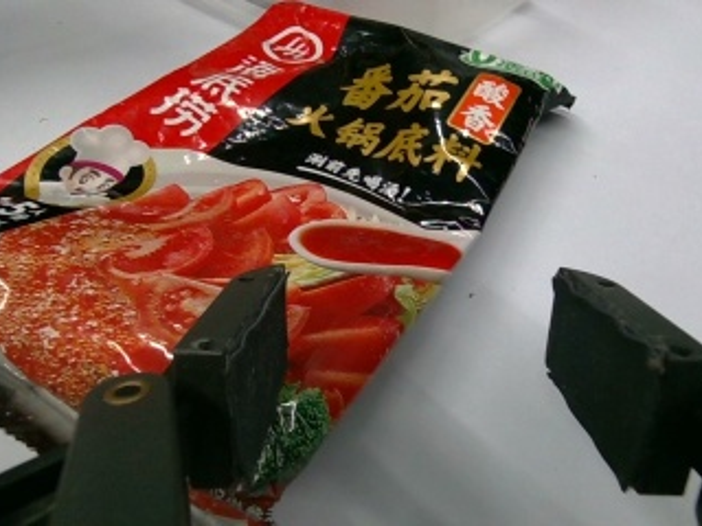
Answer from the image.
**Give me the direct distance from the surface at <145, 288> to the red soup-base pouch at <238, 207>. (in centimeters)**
4.4 cm.

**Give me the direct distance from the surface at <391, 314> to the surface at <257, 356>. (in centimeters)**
5.2 cm.

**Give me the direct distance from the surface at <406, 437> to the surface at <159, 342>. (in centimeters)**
6.8 cm.

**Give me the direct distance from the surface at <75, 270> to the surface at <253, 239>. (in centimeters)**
4.6 cm.

